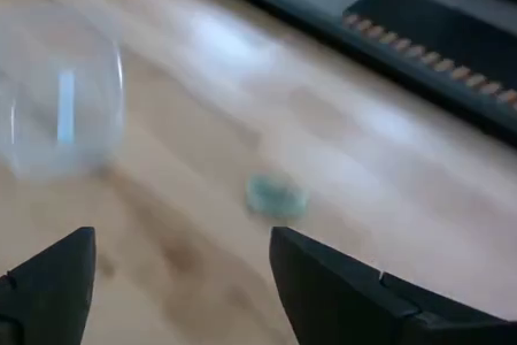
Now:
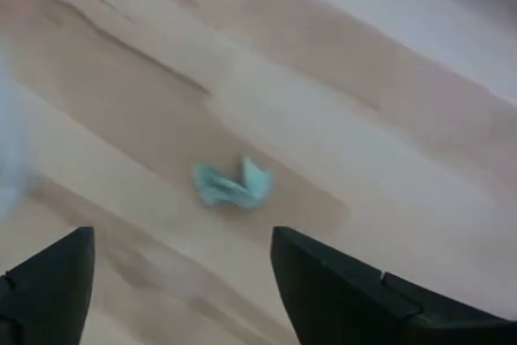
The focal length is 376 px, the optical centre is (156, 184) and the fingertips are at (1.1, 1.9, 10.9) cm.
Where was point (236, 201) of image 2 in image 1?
[278, 210]
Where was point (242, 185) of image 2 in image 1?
[284, 200]
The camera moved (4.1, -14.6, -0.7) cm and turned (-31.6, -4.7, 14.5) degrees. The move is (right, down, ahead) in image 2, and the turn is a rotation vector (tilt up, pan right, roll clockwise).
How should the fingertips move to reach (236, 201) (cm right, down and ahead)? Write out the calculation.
Match in image 1: (278, 210)
Lens distortion: small
Without the rotation = (278, 210) rotated by (31.6, 4.7, -14.5) degrees = (309, -59)
Shift in y = -59 − 201 = -260 px
Pixels from centre = -59 − 184 = -243 px
Depth = (focal length × move down − pixels from centre × move ahead) ÷ shift = (376 × (-14.6) − (-243) × (-0.7)) ÷ (-260) = (-5489.6 − 170.1) ÷ (-260) = -5659.7 ÷ (-260) = 21.8 cm
Right of the camera = (x − centre x) × depth ÷ focal length = (236 − 156) × 21.8 ÷ 376 = 4.6 cm
Down from the camera = (y − centre y) × depth ÷ focal length = (201 − 184) × 21.8 ÷ 376 = 1.0 cm
Offset = (right, down, depth) − fingertips = (4.6, 1.0, 21.8) − (1.1, 1.9, 10.9) = (3.5, -0.9, 10.9) cm
If I closed now, would that point be between the fingertips? no
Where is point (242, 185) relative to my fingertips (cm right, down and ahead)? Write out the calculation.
Match in image 1: (284, 200)
Lens distortion: small
Without the rotation = (284, 200) rotated by (31.6, 4.7, -14.5) degrees = (316, -75)
Shift in y = -75 − 185 = -260 px
Pixels from centre = -75 − 184 = -259 px
Depth = (focal length × move down − pixels from centre × move ahead) ÷ shift = (376 × (-14.6) − (-259) × (-0.7)) ÷ (-260) = (-5489.6 − 181.3) ÷ (-260) = -5670.9 ÷ (-260) = 21.8 cm
Right of the camera = (x − centre x) × depth ÷ focal length = (242 − 156) × 21.8 ÷ 376 = 5.0 cm
Down from the camera = (y − centre y) × depth ÷ focal length = (185 − 184) × 21.8 ÷ 376 = 0.1 cm
Offset = (right, down, depth) − fingertips = (5.0, 0.1, 21.8) − (1.1, 1.9, 10.9) = (3.9, -1.8, 10.9) cm
If I closed now, would that point be between the fingertips? no
